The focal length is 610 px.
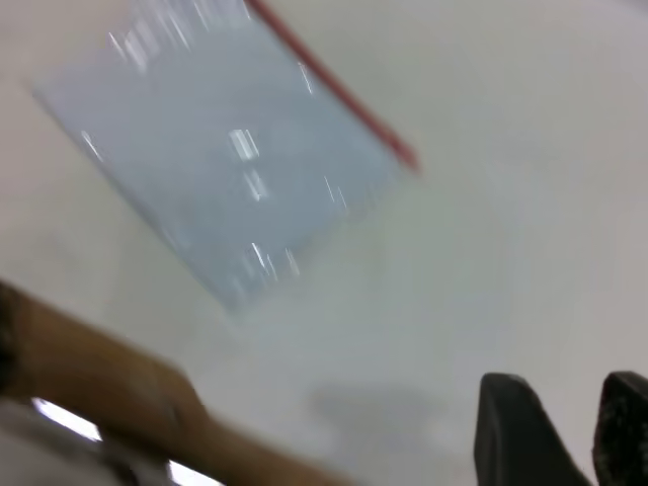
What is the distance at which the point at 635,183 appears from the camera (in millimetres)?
603

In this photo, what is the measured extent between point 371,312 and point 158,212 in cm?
22.0

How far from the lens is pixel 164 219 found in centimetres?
57.8

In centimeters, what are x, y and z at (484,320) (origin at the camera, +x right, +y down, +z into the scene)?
(15.3, 6.7, 57.0)

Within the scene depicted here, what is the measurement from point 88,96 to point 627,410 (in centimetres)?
58.6

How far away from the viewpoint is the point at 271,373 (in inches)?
21.78

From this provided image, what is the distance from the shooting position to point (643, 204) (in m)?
0.60

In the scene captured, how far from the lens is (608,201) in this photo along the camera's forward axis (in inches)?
23.56

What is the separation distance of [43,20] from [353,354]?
44.7 centimetres

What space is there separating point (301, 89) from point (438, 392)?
31.8 cm

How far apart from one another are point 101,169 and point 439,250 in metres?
0.33

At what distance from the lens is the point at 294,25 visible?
630 mm

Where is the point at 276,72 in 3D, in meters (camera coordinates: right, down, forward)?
(-0.041, -0.175, 0.615)

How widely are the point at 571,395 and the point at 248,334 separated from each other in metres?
0.30

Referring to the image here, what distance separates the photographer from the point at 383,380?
555 mm

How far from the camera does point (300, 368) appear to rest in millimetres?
555

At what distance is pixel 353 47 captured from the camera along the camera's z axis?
628 mm

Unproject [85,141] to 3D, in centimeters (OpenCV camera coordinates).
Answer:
(-22.1, -10.2, 59.0)
